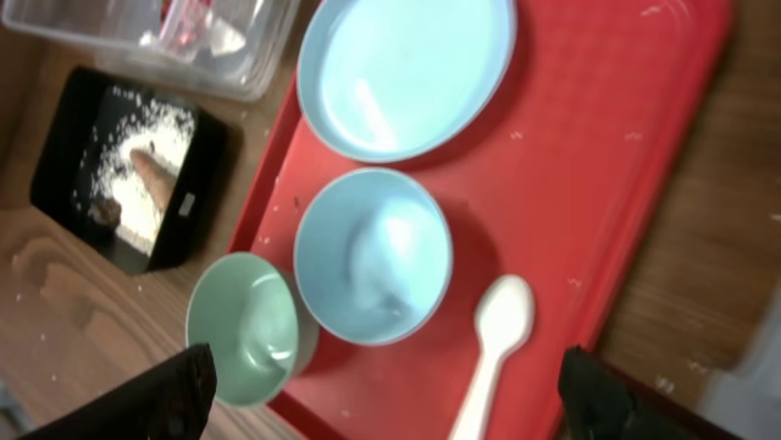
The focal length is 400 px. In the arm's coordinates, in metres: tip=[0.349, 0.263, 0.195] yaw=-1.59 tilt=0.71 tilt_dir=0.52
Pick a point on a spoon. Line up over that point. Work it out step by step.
Spoon: pixel (496, 342)
Where the gripper would land: (499, 314)
Error right in the picture ≈ -0.003 m
Error up in the picture ≈ -0.018 m
Picture right, in the arm's axes = (cos(yaw), sin(yaw)) = (cos(-1.59), sin(-1.59)) = (-0.019, -1.000)
Picture up, in the arm's axes = (-sin(yaw), cos(yaw)) = (1.000, -0.019)
Move = error right × picture right + error up × picture up = -0.003 × (-0.019, -1.000) + (-0.018) × (1.000, -0.019) = (-0.018, 0.003) m
New position = tip + move = (0.349, 0.263) + (-0.018, 0.003) = (0.331, 0.266) m
Length of the move = √((-0.018)² + 0.003²) = 0.018 m
Lined up to begin with (within 0.02 m)? 0.018 < 0.02, so yes
